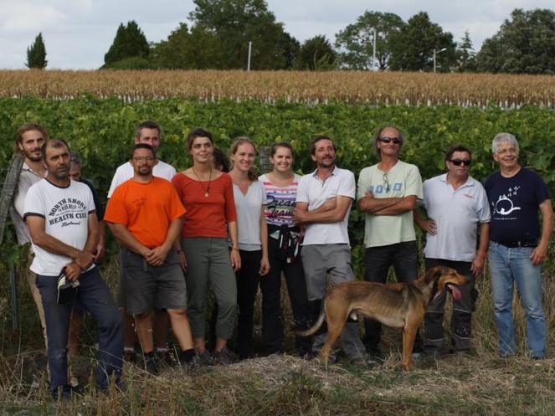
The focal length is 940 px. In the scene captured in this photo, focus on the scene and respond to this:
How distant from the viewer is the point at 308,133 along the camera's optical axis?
10333 mm

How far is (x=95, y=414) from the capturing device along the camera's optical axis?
6150 mm

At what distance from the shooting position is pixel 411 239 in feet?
26.3

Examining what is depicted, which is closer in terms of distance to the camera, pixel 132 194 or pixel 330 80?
pixel 132 194

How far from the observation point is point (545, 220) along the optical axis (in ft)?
25.2

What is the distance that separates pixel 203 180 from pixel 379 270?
5.74ft

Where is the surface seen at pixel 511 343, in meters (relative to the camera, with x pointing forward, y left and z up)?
(7.98, -1.98, -1.15)

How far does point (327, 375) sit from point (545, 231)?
2.16 m

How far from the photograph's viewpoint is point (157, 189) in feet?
23.3

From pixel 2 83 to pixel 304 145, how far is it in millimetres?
38762

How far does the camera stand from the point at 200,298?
25.0ft

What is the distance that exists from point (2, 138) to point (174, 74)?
38.9 metres

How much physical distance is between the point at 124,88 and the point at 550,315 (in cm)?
3863

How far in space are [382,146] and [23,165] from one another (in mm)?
2957

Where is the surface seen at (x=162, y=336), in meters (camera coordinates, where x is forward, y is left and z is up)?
(7.68, 0.94, -1.05)

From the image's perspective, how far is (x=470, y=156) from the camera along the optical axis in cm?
801

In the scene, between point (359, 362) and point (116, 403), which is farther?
point (359, 362)

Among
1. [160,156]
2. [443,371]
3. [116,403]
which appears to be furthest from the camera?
[160,156]

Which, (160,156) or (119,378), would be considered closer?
(119,378)

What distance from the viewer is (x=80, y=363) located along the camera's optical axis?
765 centimetres

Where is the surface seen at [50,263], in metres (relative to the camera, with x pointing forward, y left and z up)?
(6.55, 1.58, -0.39)

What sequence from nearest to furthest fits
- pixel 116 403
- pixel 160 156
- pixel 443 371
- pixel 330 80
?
pixel 116 403
pixel 443 371
pixel 160 156
pixel 330 80

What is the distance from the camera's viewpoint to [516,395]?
21.8 feet
